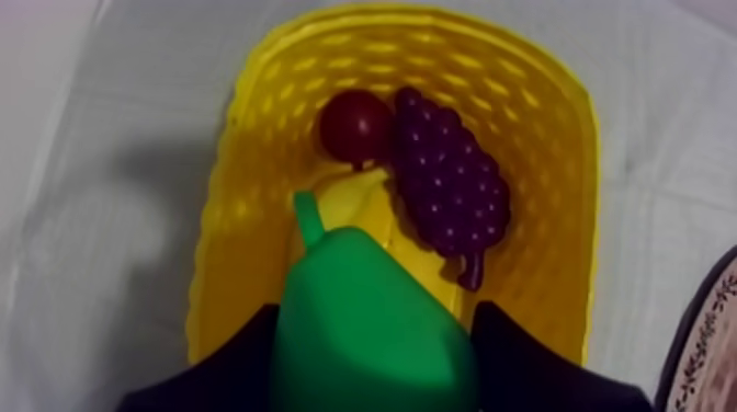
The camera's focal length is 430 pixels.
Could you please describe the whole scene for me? A yellow basket with a woven texture sits on a pale, slightly wrinkled surface, with a purple bunch of toy grapes, a round red toy fruit and a yellow toy item inside. In the foreground, a green toy pear sits between two dark gripper fingers. Part of a dark-rimmed object with a patterned, light surface is visible at the right edge.
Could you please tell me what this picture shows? It shows a green toy pear held by dark gripper fingers over a yellow basket containing other toy fruit.
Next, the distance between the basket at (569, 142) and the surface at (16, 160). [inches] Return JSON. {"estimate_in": 17}
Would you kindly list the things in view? Toy pear, grapes, red fruit, yellow toy item, yellow basket, dark gripper fingers, patterned object
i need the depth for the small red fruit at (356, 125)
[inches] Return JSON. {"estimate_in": 11}
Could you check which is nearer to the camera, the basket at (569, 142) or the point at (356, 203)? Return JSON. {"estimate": "basket"}
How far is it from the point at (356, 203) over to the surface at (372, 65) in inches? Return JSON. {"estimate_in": 4}
